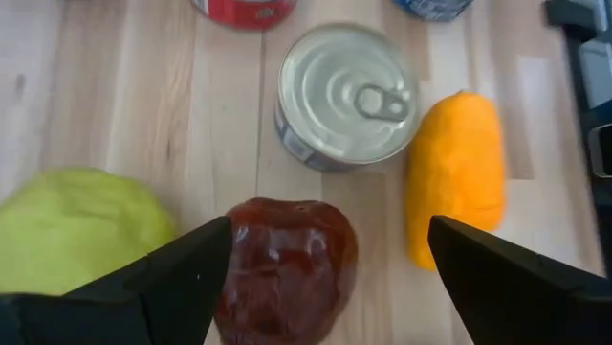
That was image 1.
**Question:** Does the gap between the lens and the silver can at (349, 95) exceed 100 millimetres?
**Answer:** Yes.

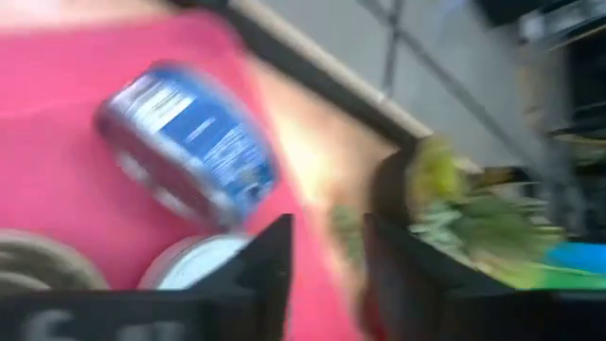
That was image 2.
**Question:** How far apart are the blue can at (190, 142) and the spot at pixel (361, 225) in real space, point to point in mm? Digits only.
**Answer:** 205

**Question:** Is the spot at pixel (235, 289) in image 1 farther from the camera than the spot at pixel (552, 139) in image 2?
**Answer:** No.

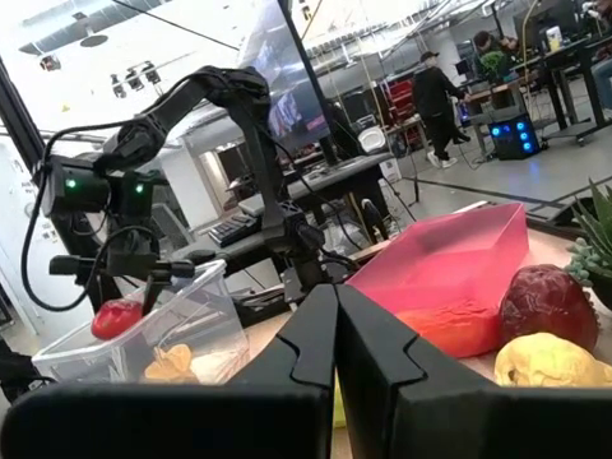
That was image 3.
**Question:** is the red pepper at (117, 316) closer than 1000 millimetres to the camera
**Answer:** Yes.

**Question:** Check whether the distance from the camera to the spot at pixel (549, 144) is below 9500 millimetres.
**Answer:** Yes.

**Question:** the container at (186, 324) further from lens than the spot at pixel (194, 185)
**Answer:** No.

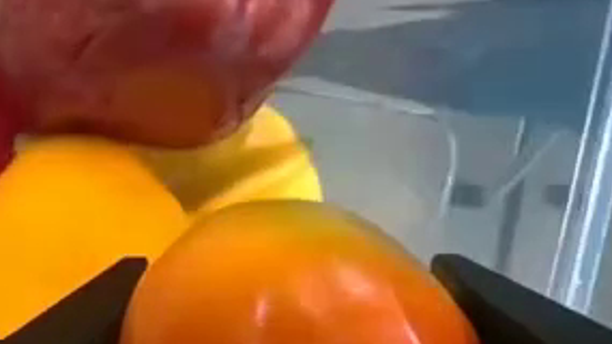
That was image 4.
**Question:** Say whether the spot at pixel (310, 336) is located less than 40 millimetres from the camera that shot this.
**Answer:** No.

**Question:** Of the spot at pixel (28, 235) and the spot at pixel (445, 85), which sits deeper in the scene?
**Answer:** spot at pixel (445, 85)

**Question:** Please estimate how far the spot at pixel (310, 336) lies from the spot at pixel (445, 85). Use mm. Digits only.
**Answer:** 171

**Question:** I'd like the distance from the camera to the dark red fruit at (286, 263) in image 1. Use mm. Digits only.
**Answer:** 116

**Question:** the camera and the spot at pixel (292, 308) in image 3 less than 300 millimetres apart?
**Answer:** No.

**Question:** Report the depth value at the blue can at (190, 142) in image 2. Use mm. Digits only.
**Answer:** 122

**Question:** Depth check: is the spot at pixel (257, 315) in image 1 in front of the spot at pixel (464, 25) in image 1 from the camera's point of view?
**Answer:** Yes.

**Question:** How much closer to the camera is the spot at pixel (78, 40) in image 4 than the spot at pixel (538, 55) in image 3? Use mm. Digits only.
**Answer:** 4263

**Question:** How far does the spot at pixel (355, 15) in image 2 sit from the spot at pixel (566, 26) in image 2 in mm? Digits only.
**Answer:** 4108

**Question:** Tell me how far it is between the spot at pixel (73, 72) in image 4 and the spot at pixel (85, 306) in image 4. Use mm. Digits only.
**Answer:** 72

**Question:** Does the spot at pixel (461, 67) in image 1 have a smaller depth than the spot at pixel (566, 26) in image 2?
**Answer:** Yes.

